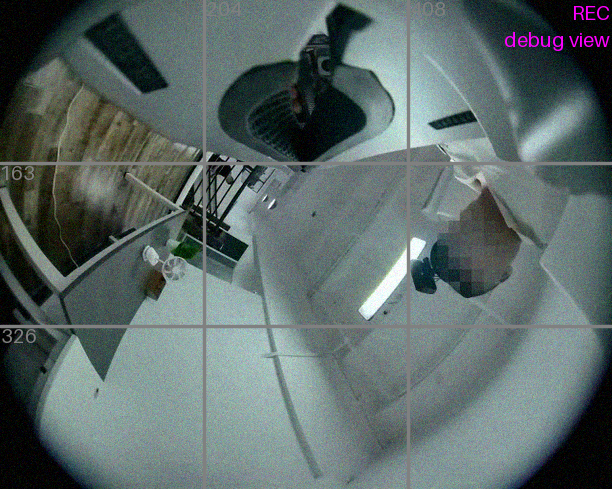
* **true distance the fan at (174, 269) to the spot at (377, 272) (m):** 2.70
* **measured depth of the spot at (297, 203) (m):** 5.73
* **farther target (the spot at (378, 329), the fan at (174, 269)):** spot at (378, 329)
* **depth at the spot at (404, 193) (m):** 2.56
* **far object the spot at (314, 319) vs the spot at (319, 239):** spot at (319, 239)
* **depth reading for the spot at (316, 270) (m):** 3.60
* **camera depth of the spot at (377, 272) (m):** 2.37
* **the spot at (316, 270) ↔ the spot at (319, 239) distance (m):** 0.98
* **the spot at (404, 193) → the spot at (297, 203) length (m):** 3.98
